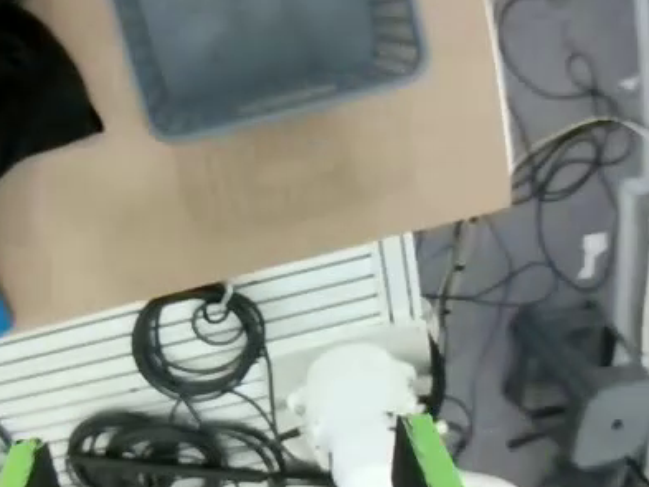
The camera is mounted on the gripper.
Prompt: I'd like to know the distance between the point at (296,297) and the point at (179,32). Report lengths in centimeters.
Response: 39.2 cm

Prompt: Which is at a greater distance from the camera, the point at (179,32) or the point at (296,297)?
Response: the point at (296,297)

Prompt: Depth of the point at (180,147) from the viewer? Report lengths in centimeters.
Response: 55.6 cm

